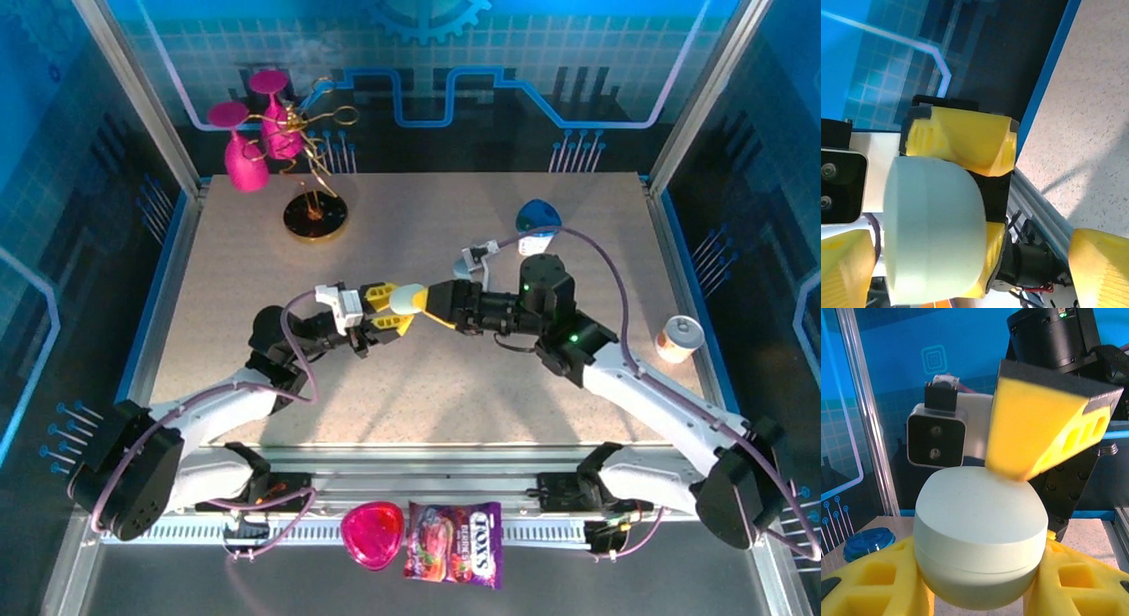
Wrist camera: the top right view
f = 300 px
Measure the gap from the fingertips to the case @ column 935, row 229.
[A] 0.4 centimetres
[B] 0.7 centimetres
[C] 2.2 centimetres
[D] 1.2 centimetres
C
